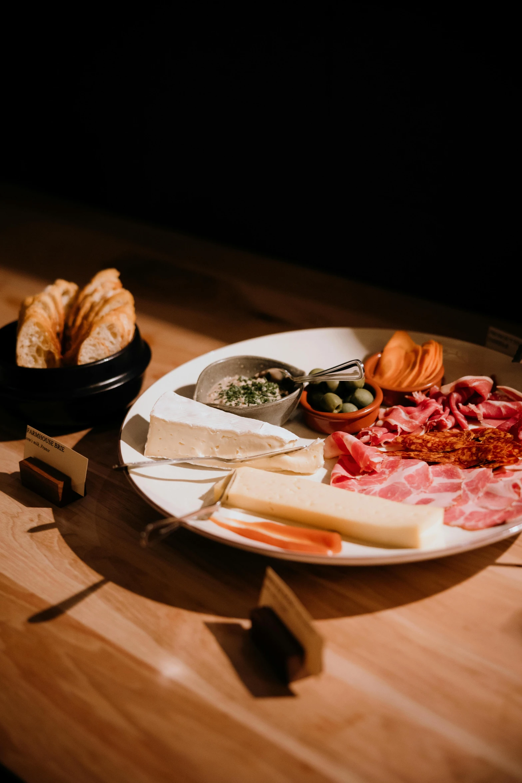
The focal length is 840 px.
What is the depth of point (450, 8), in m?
0.767
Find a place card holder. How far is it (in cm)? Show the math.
Location: (285, 631)
Edges: (266, 569), (303, 676)
Size in pixels = sqrt((303 - 266)**2 + (676 - 569)**2) = 113 px
Physical size ~ 6.4 cm
Distance from the camera = focal length * physical size / size in pixels = 840 * 6.4 / 113 = 47.6 cm
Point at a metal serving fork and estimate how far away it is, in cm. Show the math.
Location: (216, 458)
Edges: (113, 466), (305, 447)
Size in pixels = sqrt((305 - 113)**2 + (466 - 447)**2) = 193 px
Physical size ~ 13.1 cm
Distance from the camera = focal length * physical size / size in pixels = 840 * 13.1 / 193 = 57.0 cm
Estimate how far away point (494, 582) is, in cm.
52.7
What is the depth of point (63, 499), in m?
0.592
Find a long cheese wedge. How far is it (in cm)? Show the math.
Location: (332, 508)
Edges: (222, 484), (437, 531)
Size in pixels = sqrt((437 - 222)**2 + (531 - 484)**2) = 220 px
Physical size ~ 13.7 cm
Distance from the camera = focal length * physical size / size in pixels = 840 * 13.7 / 220 = 52.3 cm
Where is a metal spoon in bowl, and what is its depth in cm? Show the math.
Location: (318, 376)
Edges: (259, 377), (364, 370)
Size in pixels = sqrt((364 - 259)**2 + (377 - 370)**2) = 105 px
Physical size ~ 8.0 cm
Distance from the camera = focal length * physical size / size in pixels = 840 * 8.0 / 105 = 64.0 cm
